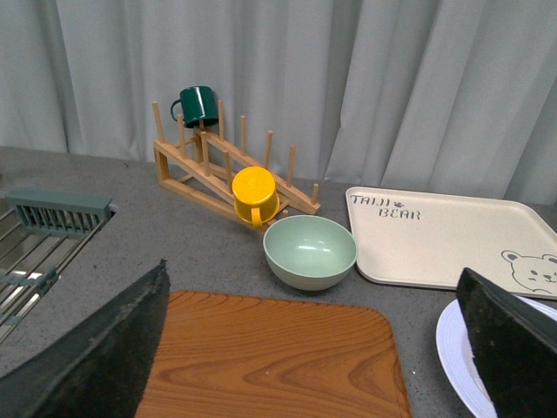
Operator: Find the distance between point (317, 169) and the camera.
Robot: 30.1 in, roughly.
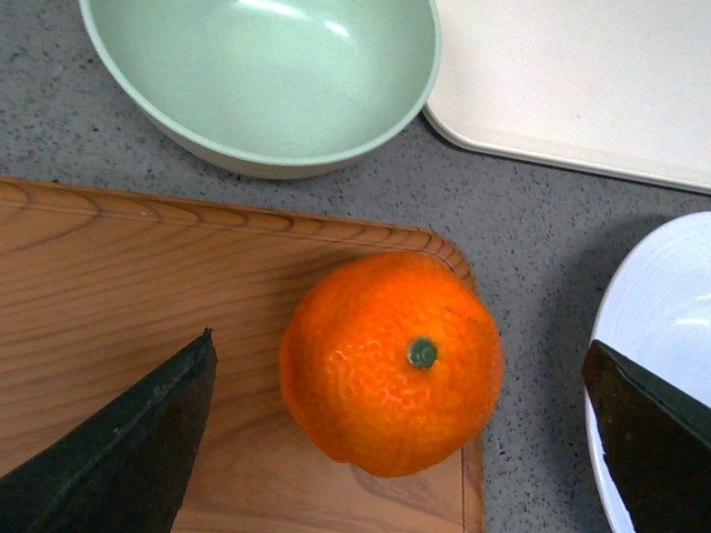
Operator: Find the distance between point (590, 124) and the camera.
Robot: 10.8 in, roughly.
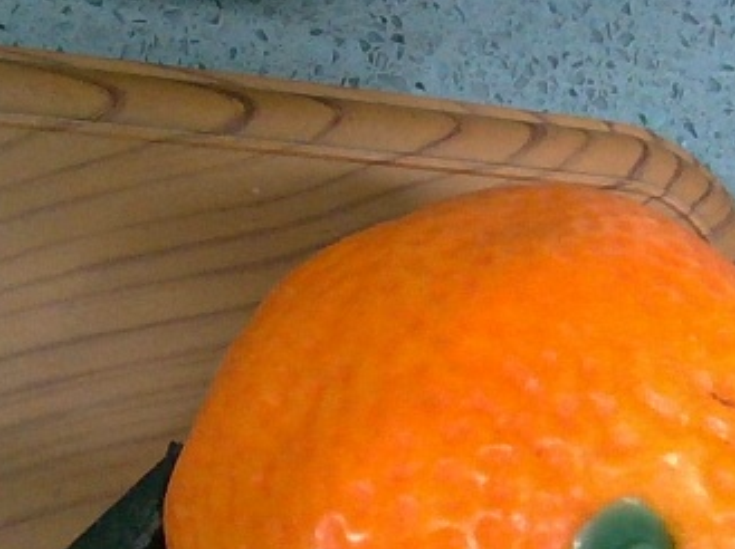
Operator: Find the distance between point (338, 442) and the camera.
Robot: 2.6 in, roughly.
